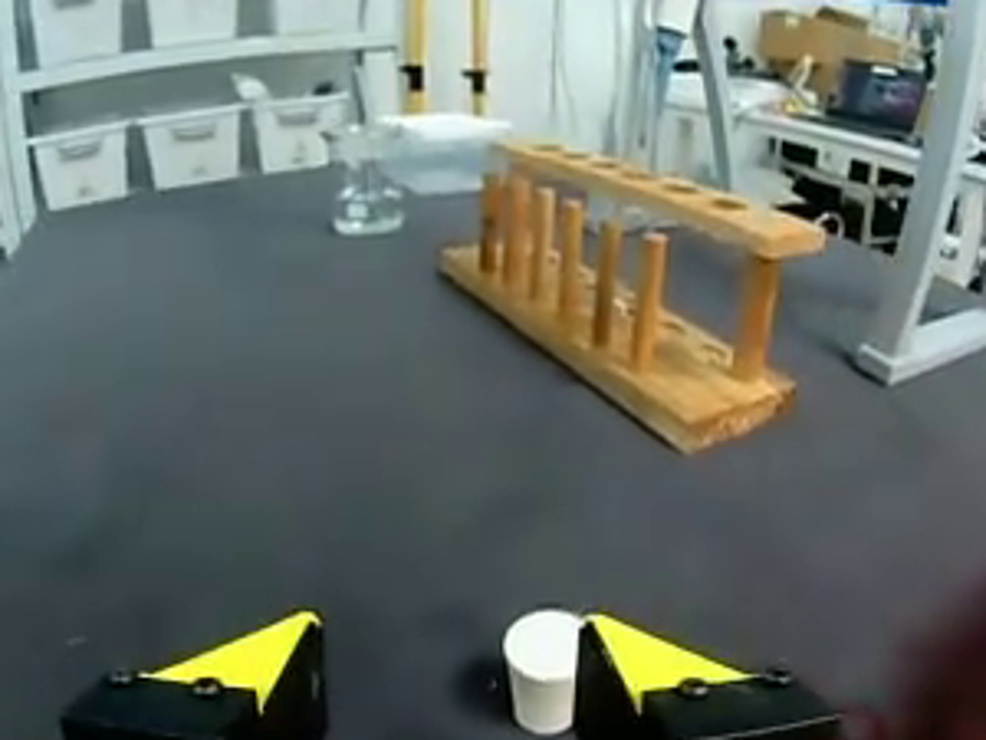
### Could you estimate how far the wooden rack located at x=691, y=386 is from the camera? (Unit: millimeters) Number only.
279

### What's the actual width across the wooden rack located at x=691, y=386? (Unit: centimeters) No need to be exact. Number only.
10

